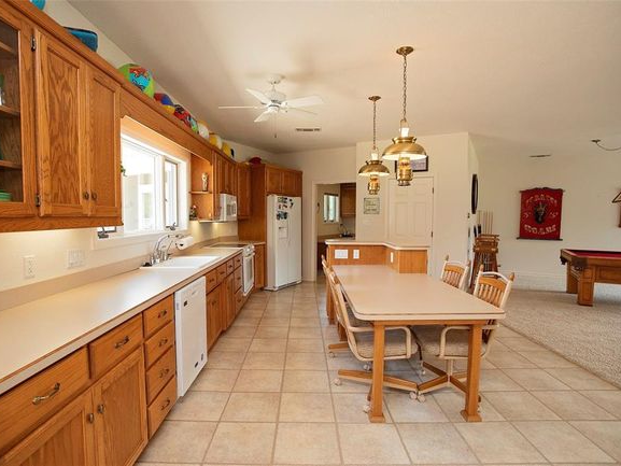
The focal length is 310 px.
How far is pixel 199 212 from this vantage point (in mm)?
4129

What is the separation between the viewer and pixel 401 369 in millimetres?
2805

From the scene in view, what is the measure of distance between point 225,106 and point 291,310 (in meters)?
2.87

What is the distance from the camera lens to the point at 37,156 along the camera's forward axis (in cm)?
132

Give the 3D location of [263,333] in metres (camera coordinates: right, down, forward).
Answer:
(-0.55, 1.16, 3.62)

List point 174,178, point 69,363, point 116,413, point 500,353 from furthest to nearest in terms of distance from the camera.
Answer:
point 174,178, point 500,353, point 116,413, point 69,363

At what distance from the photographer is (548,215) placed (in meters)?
7.31

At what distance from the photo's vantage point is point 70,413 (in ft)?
3.75

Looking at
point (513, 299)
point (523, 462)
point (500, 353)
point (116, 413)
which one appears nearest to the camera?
point (116, 413)

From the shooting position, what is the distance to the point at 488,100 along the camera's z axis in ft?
12.3

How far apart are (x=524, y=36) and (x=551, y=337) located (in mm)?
3127

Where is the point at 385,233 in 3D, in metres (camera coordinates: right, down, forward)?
(1.36, 0.00, 5.77)

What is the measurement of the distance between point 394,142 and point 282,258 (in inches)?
147

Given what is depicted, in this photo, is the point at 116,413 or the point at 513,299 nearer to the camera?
the point at 116,413

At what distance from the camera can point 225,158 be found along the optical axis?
4.55 m

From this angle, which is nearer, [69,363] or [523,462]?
[69,363]

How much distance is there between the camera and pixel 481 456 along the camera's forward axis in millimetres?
1800

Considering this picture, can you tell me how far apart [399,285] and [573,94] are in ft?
9.99

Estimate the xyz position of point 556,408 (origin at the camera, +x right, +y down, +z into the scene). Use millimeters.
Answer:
(1749, 1249, 2287)

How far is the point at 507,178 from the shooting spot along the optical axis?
7632 mm

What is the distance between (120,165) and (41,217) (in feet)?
2.36

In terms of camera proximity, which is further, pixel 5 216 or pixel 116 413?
pixel 116 413

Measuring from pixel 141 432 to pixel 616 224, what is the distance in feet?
29.9
